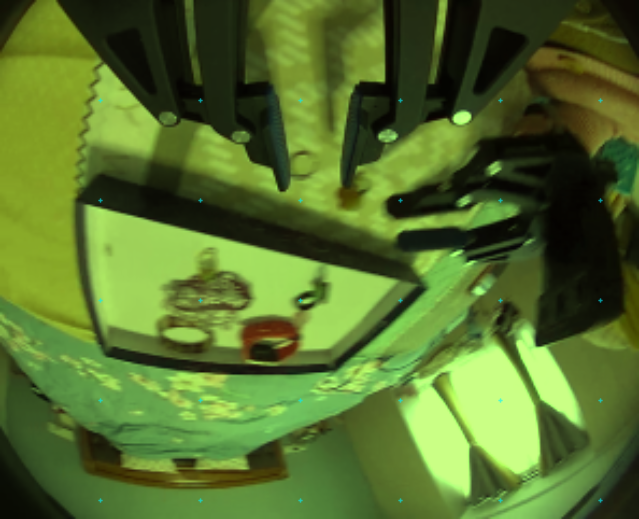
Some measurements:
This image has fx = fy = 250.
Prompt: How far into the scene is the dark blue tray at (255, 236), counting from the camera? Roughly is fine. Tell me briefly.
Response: I'd estimate 14 centimetres.

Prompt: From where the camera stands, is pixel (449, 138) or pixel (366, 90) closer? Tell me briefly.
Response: Should be pixel (366, 90).

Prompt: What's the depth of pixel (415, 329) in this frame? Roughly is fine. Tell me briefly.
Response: About 40 centimetres.

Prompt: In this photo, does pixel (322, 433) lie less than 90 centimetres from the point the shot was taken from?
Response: no

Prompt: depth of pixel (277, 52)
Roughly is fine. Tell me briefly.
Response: Around 10 centimetres.

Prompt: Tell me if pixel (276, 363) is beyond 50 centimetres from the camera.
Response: no

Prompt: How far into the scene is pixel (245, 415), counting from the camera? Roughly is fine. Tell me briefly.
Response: Somewhere near 60 centimetres.

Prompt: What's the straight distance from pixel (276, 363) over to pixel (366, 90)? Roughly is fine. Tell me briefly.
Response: Roughly 28 centimetres.

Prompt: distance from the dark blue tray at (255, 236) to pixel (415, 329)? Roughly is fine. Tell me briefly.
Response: Just about 37 centimetres.

